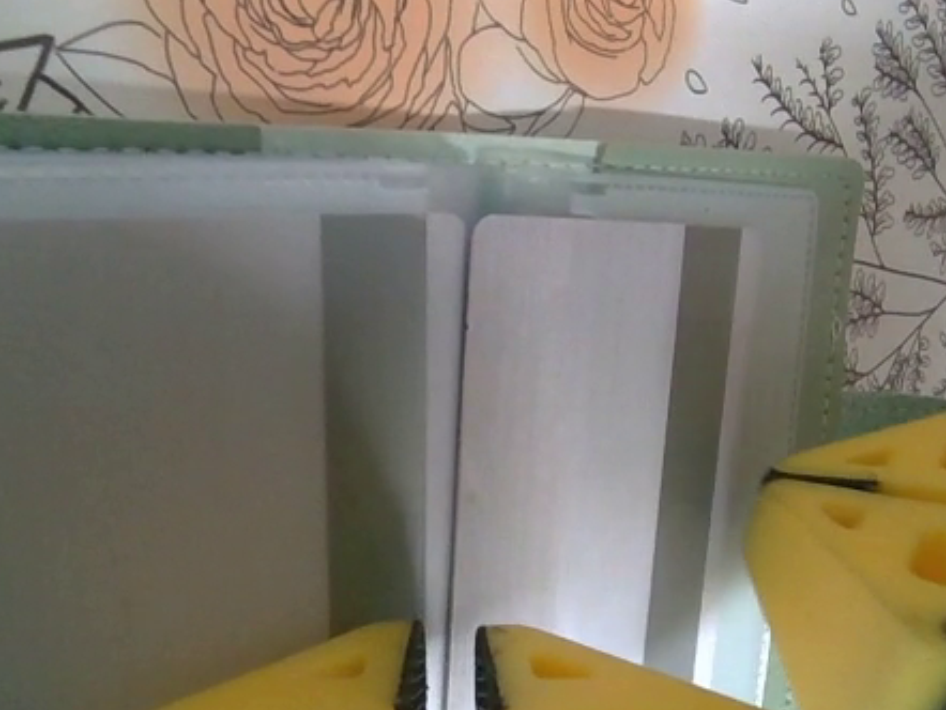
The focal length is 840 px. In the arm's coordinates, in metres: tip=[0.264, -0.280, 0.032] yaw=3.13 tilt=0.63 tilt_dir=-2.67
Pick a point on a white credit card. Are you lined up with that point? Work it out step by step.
White credit card: pixel (568, 422)
Where the gripper would land, going straight down: (412, 629)
Error right in the image ≈ 0.024 m
Error up in the image ≈ 0.022 m
Image right, in the arm's axes = (cos(yaw), sin(yaw)) = (cos(3.13), sin(3.13)) = (-1.000, 0.012)
Image up, in the arm's axes = (-sin(yaw), cos(yaw)) = (-0.012, -1.000)
Move = error right × image right + error up × image up = 0.024 × (-1.000, 0.012) + 0.022 × (-0.012, -1.000) = (-0.024, -0.022) m
New position = tip + move = (0.264, -0.280) + (-0.024, -0.022) = (0.240, -0.302) m
Length of the move = √((-0.024)² + (-0.022)²) = 0.033 m
Lined up (within 0.02 m)? 0.033 ≥ 0.02, so no
